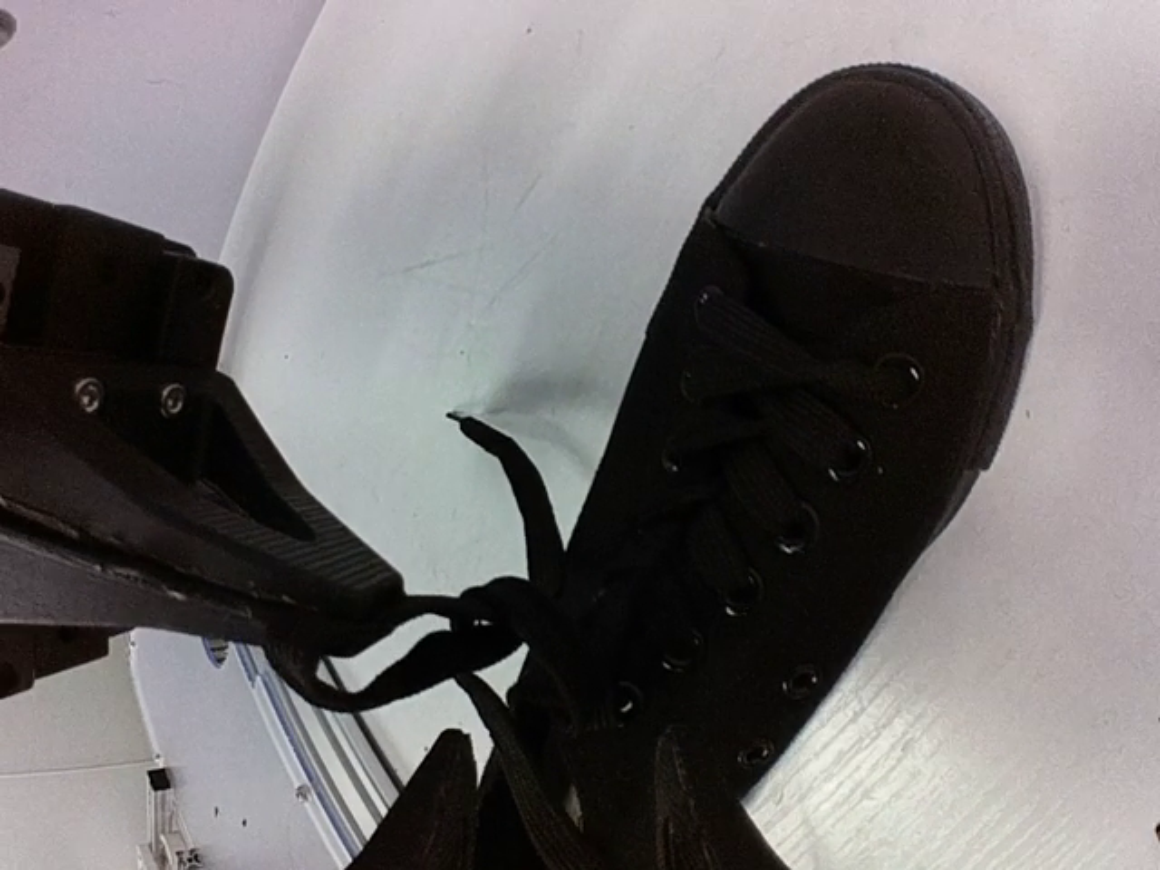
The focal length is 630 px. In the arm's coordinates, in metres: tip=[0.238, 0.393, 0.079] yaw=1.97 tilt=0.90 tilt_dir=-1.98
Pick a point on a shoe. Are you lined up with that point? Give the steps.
Shoe: pixel (816, 408)
Where the gripper would land if lowered vertically: (673, 707)
Offset right in the image ≈ 0.029 m
Offset up in the image ≈ 0.057 m
Image right, in the arm's axes = (cos(yaw), sin(yaw)) = (cos(1.97), sin(1.97)) = (-0.389, 0.921)
Image up, in the arm's axes = (-sin(yaw), cos(yaw)) = (-0.921, -0.389)
Move = offset right × image right + offset up × image up = 0.029 × (-0.389, 0.921) + 0.057 × (-0.921, -0.389) = (-0.064, 0.005) m
Target = tip + move = (0.238, 0.393) + (-0.064, 0.005) = (0.174, 0.398) m
Distance to move = √((-0.064)² + 0.005²) = 0.064 m
Lined up (within 0.02 m)? 0.064 ≥ 0.02, so no
